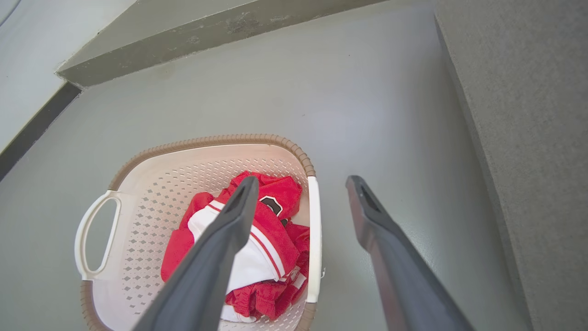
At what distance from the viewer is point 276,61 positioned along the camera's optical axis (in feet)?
1.602

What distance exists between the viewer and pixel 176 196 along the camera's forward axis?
0.355m

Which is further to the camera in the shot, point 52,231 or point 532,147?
point 52,231

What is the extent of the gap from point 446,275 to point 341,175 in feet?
0.609

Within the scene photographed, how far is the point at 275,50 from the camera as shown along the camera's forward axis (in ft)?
1.644

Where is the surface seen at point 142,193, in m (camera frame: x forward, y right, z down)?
(0.320, -0.219, 0.041)

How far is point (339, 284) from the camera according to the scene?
0.304 meters

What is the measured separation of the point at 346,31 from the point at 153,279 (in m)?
0.560

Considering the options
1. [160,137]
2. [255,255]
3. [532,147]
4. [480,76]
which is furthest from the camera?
[160,137]

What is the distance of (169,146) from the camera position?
286 millimetres

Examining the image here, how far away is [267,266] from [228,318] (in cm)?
8.4

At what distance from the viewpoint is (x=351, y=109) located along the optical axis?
0.396 metres

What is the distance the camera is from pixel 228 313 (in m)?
0.276

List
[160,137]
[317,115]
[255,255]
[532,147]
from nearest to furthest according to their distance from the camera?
[532,147] → [255,255] → [317,115] → [160,137]

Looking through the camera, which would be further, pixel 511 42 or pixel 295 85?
pixel 295 85

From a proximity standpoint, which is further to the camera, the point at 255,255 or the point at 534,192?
the point at 255,255

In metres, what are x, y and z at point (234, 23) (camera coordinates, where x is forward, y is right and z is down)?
(0.509, -0.138, -0.325)

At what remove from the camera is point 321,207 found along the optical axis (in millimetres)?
346

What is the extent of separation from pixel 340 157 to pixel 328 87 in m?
0.147

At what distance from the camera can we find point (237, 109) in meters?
0.473

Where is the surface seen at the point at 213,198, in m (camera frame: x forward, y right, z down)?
(0.351, -0.125, 0.053)

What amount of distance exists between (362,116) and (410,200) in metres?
0.155

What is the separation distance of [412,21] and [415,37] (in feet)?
0.143
